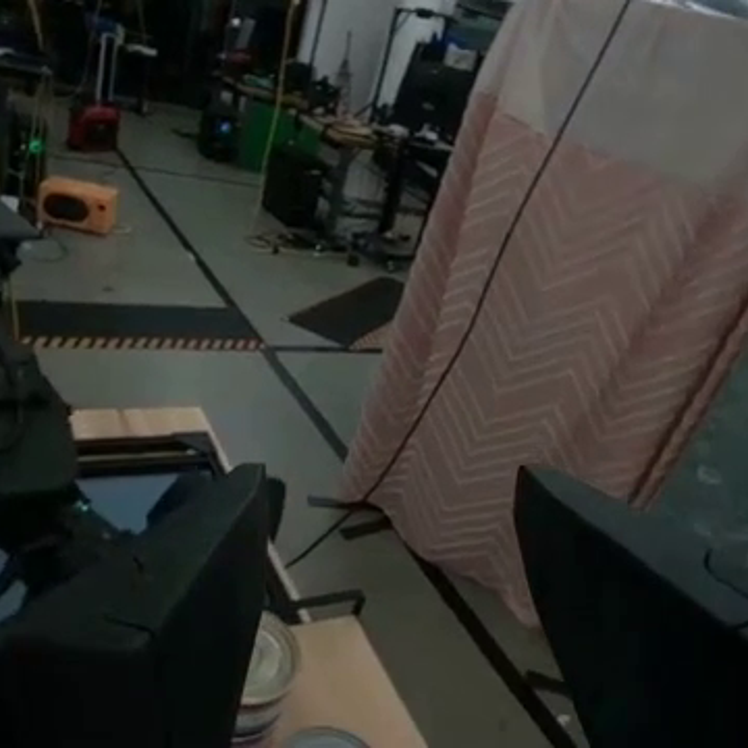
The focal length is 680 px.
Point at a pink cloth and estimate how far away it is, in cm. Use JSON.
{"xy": [736, 107], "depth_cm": 147.9}
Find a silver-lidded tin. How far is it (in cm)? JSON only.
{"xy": [275, 657], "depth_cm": 49.5}
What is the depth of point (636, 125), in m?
1.588
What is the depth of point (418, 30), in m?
4.909
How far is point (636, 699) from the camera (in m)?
0.073
